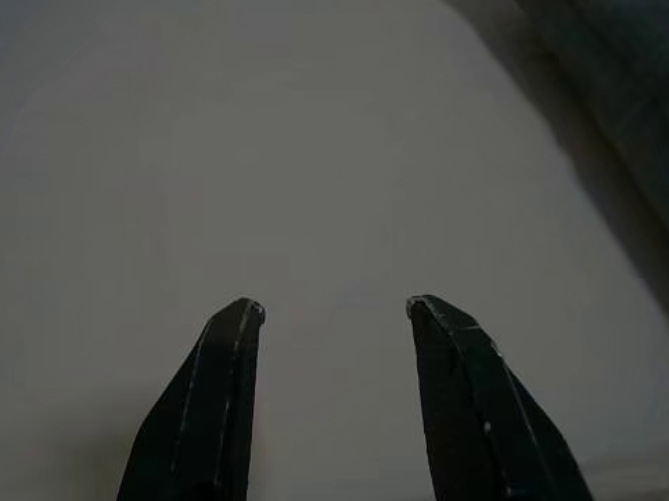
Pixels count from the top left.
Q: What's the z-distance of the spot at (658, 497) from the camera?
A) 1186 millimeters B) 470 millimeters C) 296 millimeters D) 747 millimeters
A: C
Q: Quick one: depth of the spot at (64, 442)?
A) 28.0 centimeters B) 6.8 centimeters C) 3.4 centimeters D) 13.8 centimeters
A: A
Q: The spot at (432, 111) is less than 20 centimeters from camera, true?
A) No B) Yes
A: A
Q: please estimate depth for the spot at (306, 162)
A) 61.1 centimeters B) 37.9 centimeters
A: B
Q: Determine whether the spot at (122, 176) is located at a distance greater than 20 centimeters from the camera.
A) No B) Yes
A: B
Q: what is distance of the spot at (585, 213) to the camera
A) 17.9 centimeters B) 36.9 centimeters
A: B
